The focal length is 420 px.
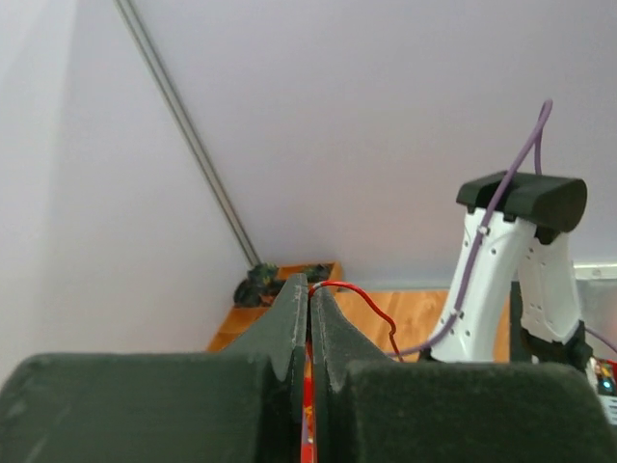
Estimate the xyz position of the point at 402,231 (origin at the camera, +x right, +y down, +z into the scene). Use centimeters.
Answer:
(22.9, 0.1, 101.5)

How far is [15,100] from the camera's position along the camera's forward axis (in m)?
0.712

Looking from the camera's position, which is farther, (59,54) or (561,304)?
(59,54)

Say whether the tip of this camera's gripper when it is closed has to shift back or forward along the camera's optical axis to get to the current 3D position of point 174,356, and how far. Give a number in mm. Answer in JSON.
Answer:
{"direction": "back", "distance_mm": 114}

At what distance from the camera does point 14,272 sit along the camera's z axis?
2.258 ft

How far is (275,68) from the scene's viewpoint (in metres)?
0.894

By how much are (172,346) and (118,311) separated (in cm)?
17.2

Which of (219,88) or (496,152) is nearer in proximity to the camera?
(496,152)

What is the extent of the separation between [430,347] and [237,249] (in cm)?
79.7

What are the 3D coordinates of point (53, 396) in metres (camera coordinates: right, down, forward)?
(-0.020, 0.013, 0.032)

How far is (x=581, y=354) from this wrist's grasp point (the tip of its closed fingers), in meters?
0.626

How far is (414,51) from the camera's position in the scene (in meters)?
0.779

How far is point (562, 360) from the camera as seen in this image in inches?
23.45

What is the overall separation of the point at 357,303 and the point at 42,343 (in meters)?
0.664

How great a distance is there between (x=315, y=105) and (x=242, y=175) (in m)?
0.288

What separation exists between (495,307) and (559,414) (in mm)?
464

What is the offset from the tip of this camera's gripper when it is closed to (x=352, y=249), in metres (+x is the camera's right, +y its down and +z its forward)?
(0.115, 0.027, 0.949)

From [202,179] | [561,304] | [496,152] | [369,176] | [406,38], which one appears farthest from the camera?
[202,179]

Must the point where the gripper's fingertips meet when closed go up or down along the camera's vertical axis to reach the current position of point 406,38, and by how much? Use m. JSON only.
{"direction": "up", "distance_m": 0.378}

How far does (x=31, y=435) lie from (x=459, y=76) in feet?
2.822

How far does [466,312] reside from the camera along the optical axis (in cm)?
45.3

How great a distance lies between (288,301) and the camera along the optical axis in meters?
0.117

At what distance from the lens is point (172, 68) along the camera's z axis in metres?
0.980

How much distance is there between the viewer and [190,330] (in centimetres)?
101.6

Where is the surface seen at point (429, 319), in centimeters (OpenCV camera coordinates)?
(26.5, 19.3, 90.9)

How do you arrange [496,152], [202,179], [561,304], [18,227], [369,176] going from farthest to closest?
[202,179] > [369,176] > [496,152] > [18,227] > [561,304]
